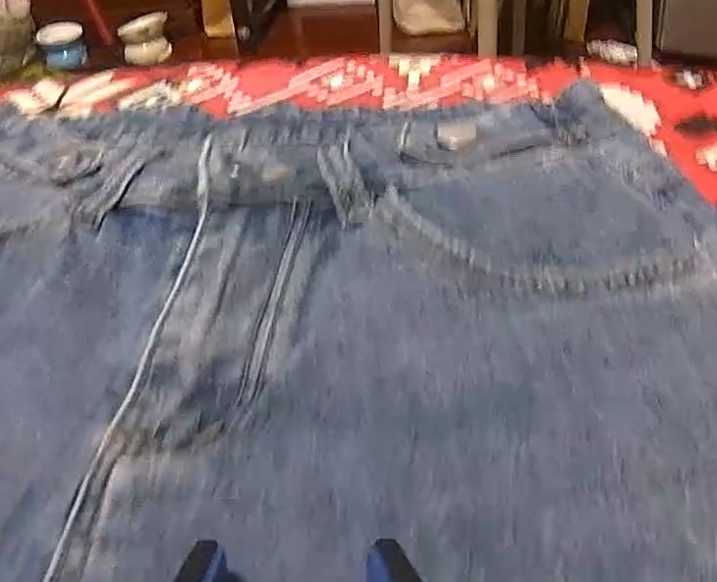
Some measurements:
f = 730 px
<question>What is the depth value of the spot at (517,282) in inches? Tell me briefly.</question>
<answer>Looks like 9.2 inches.</answer>
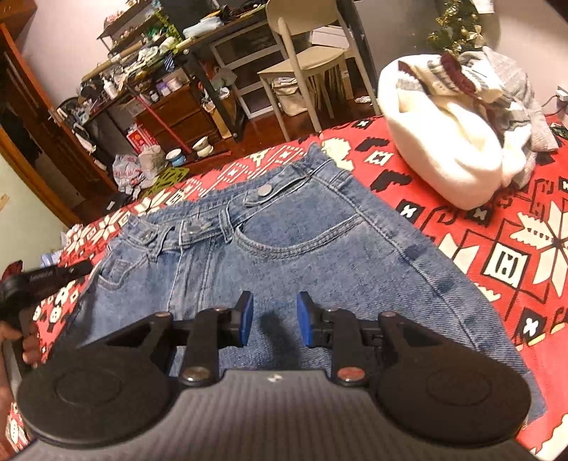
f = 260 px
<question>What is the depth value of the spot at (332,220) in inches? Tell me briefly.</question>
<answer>Looks like 8.8 inches.</answer>
